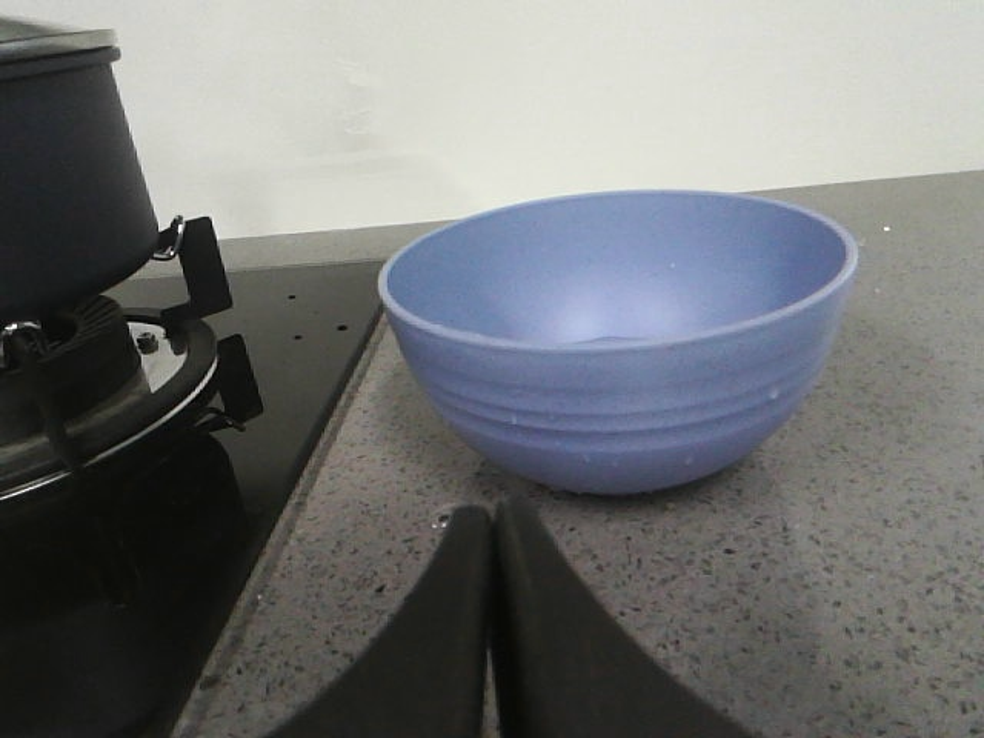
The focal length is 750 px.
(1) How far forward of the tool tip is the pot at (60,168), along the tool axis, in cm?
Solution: 17.7 centimetres
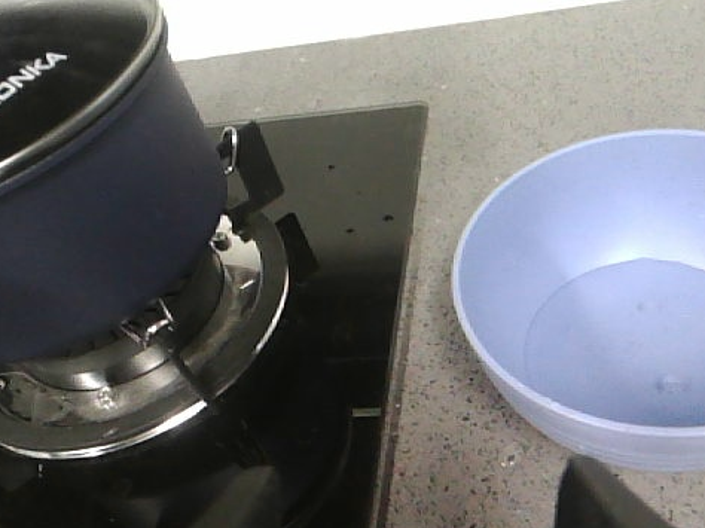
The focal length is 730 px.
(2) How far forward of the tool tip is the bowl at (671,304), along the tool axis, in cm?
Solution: 20.9 centimetres
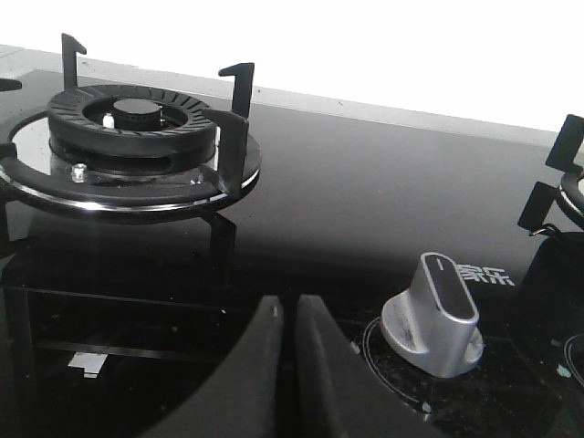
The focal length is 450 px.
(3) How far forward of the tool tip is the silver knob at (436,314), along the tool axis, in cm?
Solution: 4.3 centimetres
